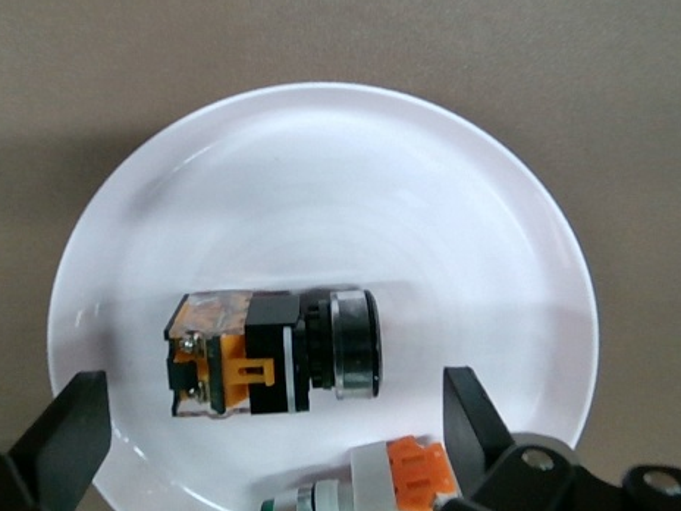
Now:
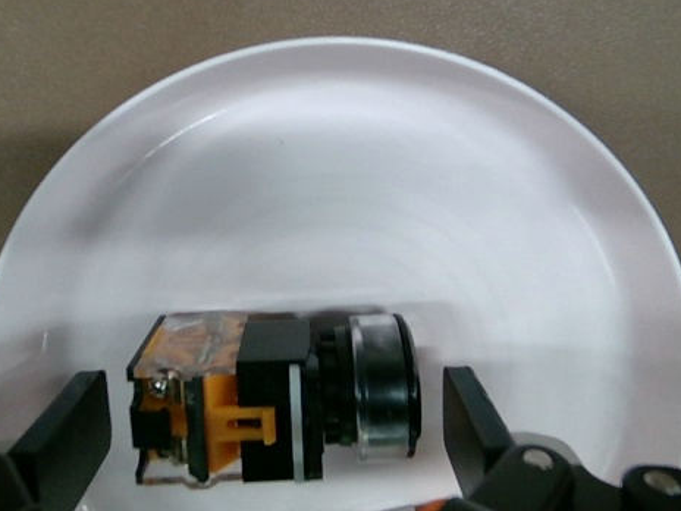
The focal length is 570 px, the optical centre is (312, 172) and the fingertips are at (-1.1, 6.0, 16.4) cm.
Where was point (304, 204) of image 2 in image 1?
[297, 206]
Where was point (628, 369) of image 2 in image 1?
[549, 332]
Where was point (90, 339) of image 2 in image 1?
[131, 312]
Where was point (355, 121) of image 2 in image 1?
[336, 142]
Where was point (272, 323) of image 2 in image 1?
[271, 298]
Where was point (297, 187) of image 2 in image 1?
[291, 193]
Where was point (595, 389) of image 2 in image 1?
[524, 347]
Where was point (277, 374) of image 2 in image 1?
[274, 334]
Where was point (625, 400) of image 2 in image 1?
[547, 354]
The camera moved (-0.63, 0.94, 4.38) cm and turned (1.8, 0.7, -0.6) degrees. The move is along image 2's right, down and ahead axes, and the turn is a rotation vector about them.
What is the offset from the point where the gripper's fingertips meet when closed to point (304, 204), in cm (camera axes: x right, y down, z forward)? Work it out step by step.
Same point in image 1: (297, 206)
Lens distortion: small
Without the rotation = (297, 206) rotated by (-1.8, -0.7, 0.6) degrees = (290, 224)
Shift in y = 224 − 204 = 20 px
Pixels from centre = 224 − 172 = 52 px
Depth = (focal length × move down − pixels from centre × move ahead) ÷ shift = (570 × 0.94 − 52 × 4.38) ÷ 20 = (535.8 − 227.76) ÷ 20 = 308.04 ÷ 20 = 15.4 cm
Right of the camera = (x − centre x) × depth ÷ focal length = (304 − 312) × 15.4 ÷ 570 = -0.2 cm
Down from the camera = (y − centre y) × depth ÷ focal length = (204 − 172) × 15.4 ÷ 570 = 0.9 cm
From the fingertips = (right, down, depth) − fingertips = (-0.2, 0.9, 15.4) − (-1.1, 6.0, 16.4) = (0.9, -5.1, -1.0) cm
Between the fingers? no
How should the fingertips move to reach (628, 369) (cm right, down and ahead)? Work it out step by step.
Same point in image 1: (549, 332)
Lens distortion: small
Without the rotation = (549, 332) rotated by (-1.8, -0.7, 0.6) degrees = (541, 353)
Shift in x = 541 − 628 = -87 px
Pixels from centre = 541 − 312 = 229 px
Depth = (focal length × move right − pixels from centre × move ahead) ÷ shift = (570 × (-0.63) − 229 × 4.38) ÷ (-87) = (-359.1 − 1003.02) ÷ (-87) = -1362.12 ÷ (-87) = 15.7 cm
Right of the camera ≈ 8.9 cm
Down from the camera ≈ 5.4 cm
From the fingertips = (right, down, depth) − fingertips = (8.9, 5.4, 15.7) − (-1.1, 6.0, 16.4) = (10.0, -0.6, -0.7) cm
Between the fingers? no
